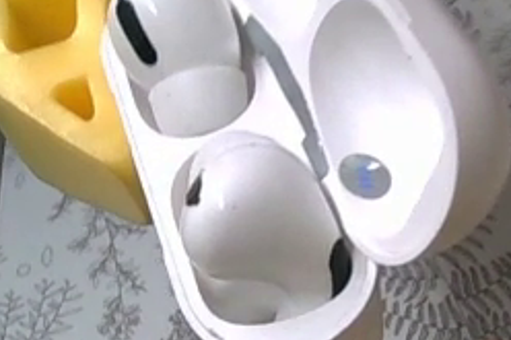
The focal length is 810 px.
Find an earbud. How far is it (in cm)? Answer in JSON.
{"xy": [174, 34], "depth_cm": 9.5}
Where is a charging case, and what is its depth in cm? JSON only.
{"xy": [371, 85], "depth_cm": 8.4}
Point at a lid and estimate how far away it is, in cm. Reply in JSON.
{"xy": [357, 40], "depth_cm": 8.5}
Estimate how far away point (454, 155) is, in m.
0.071
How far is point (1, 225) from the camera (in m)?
0.372
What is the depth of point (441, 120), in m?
0.072
